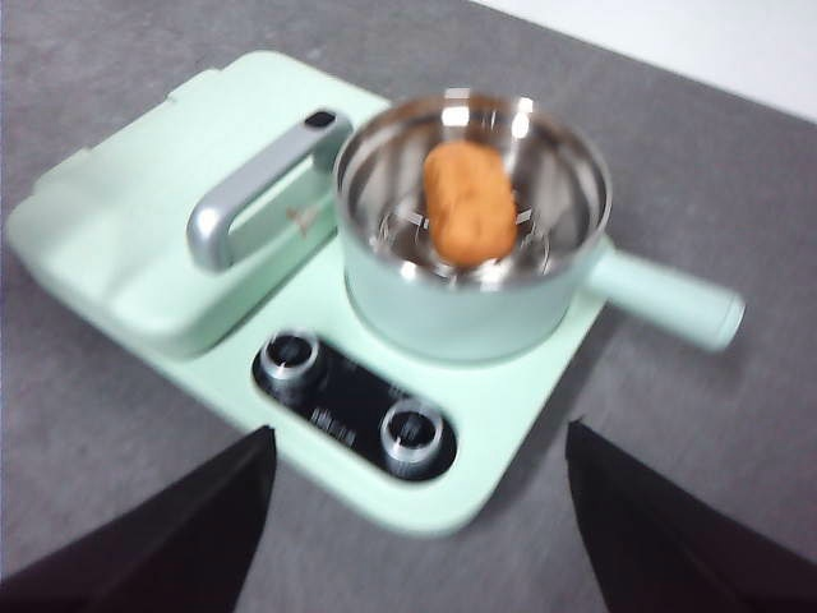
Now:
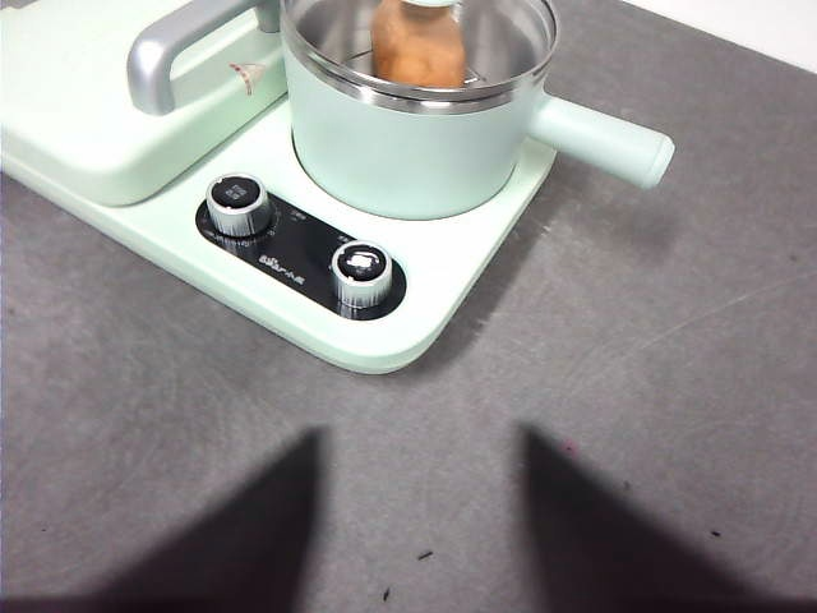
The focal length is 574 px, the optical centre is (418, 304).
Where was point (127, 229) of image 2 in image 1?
[188, 381]
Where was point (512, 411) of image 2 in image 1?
[572, 567]
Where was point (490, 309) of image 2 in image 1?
[547, 444]
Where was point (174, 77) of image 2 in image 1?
[233, 230]
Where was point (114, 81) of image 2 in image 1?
[178, 234]
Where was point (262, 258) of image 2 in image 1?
[314, 413]
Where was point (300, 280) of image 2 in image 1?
[351, 435]
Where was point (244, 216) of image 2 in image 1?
[296, 376]
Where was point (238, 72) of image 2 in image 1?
[293, 219]
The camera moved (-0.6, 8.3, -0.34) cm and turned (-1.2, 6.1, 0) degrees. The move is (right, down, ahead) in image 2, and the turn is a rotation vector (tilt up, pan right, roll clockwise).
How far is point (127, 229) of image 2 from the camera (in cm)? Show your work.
Match in image 1: (188, 381)
Lens distortion: small
With the camera's turn undone = (188, 381) rotated by (1.2, -6.1, 0) degrees = (114, 372)
Parallax in y = 372 − 229 = 143 px
Pixels from centre = 372 − 304 = 68 px
Depth = (focal length × move down − pixels from centre × move ahead) / parallax = (574 × 8.3 − 68 × (-0.34)) / 143 = (4764.2 − (-23.12)) / 143 = 4787.32 / 143 = 33.5 cm
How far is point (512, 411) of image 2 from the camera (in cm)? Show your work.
Match in image 1: (572, 567)
Lens distortion: small
With the camera's turn undone = (572, 567) rotated by (1.2, -6.1, 0) degrees = (507, 547)
Parallax in y = 547 − 411 = 136 px
Pixels from centre = 547 − 304 = 243 px
Depth = (focal length × move down − pixels from centre × move ahead) / parallax = (574 × 8.3 − 243 × (-0.34)) / 136 = (4764.2 − (-82.62)) / 136 = 4846.82 / 136 = 35.6 cm
